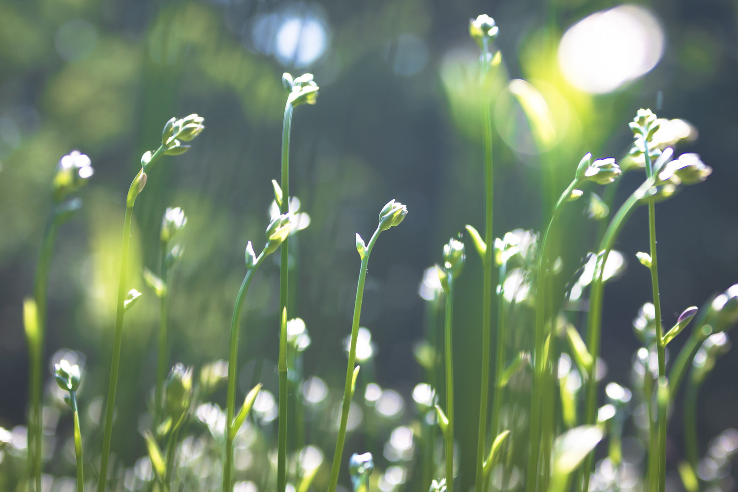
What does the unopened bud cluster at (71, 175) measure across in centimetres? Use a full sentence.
The unopened bud cluster at (71, 175) is roughly 1.0 cm across.
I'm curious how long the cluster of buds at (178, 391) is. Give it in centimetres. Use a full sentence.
In the real world, the longest dimension of the cluster of buds at (178, 391) is about 1.8 cm.
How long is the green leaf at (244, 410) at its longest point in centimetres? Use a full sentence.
The overall length of the green leaf at (244, 410) works out to 1.8 cm.
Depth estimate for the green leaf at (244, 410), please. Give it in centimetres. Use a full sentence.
Measured from the camera, the green leaf at (244, 410) is 15.9 cm away.
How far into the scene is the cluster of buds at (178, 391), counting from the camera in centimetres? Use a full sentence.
Along the camera's viewing axis, the cluster of buds at (178, 391) is 16.2 cm out.
